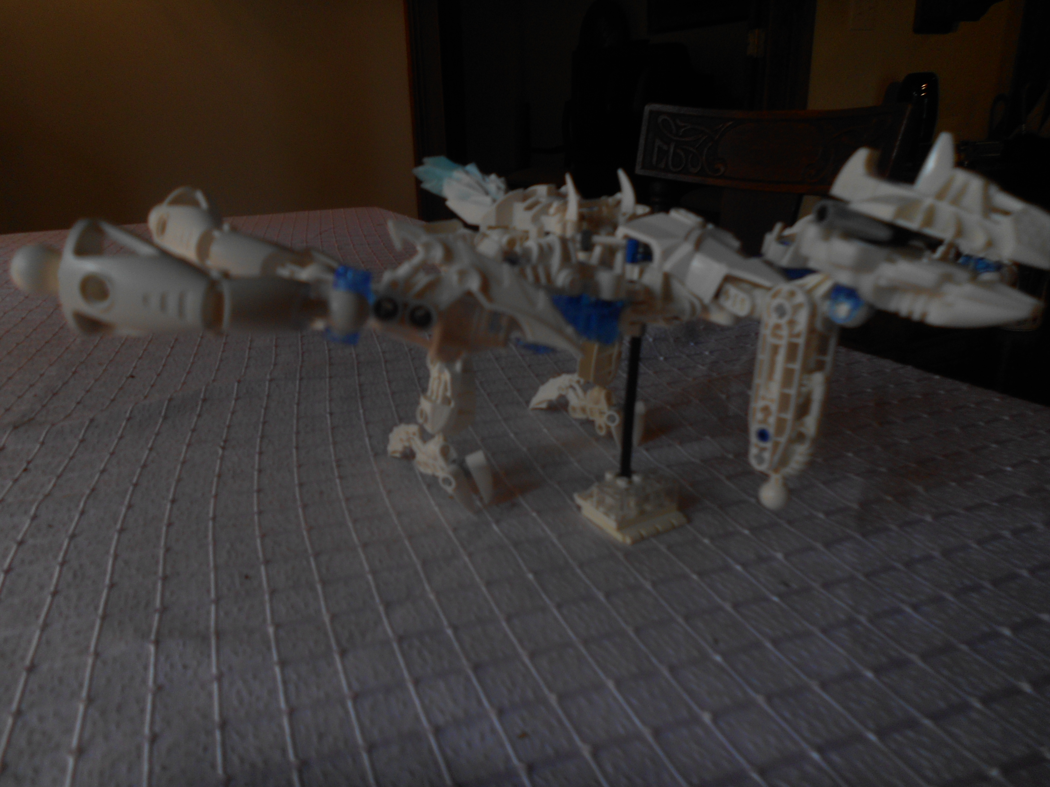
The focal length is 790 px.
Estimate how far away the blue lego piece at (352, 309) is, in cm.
30.5
